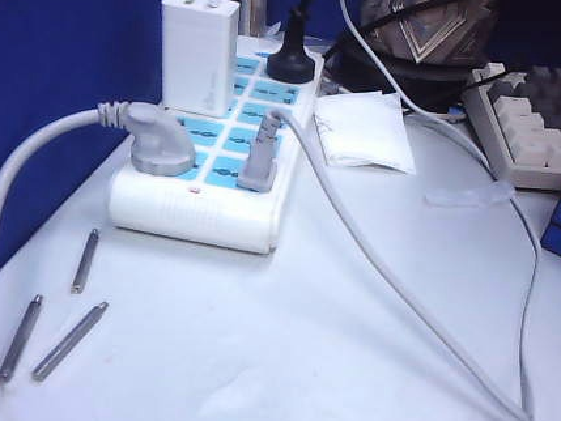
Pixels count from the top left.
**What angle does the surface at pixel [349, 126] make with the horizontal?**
3°

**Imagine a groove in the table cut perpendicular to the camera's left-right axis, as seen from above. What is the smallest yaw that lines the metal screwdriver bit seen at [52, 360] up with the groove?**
17°

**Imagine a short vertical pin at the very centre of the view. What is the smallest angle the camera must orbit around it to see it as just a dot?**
55°

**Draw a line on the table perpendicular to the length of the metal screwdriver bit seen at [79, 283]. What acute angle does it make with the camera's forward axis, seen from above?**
88°

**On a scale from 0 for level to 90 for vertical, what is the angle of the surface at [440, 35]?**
81°

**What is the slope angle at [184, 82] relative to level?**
90°

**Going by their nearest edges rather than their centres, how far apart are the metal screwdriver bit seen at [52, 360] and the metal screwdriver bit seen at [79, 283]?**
16 millimeters

